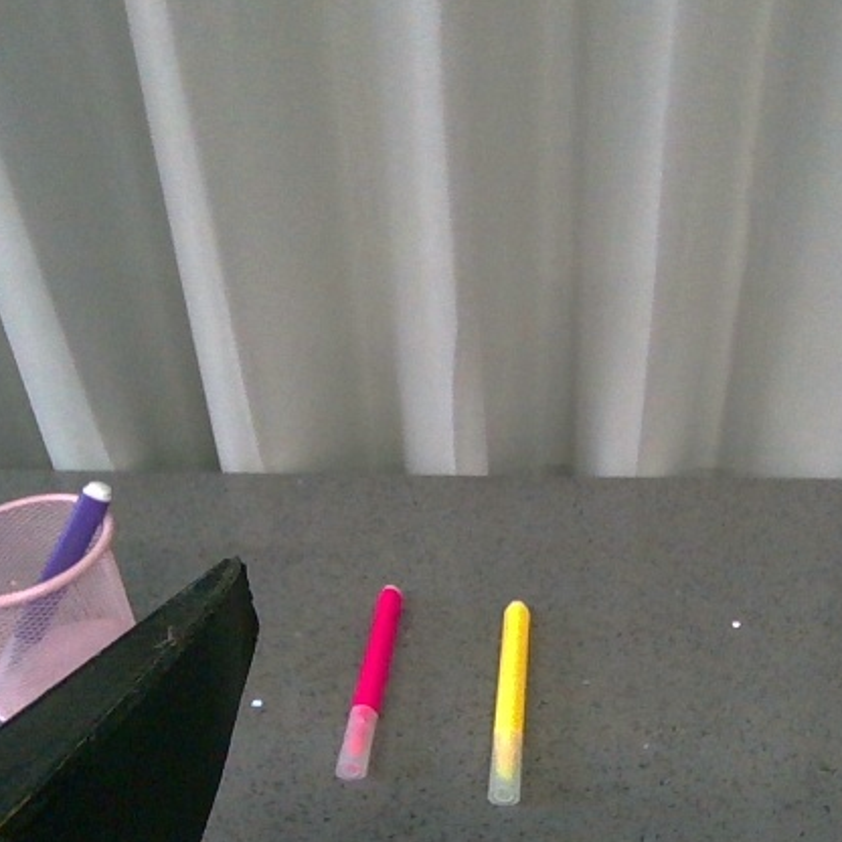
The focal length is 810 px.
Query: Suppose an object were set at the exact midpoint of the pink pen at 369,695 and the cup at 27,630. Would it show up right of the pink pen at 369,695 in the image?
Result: no
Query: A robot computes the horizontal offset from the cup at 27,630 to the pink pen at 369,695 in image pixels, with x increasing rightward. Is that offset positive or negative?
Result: positive
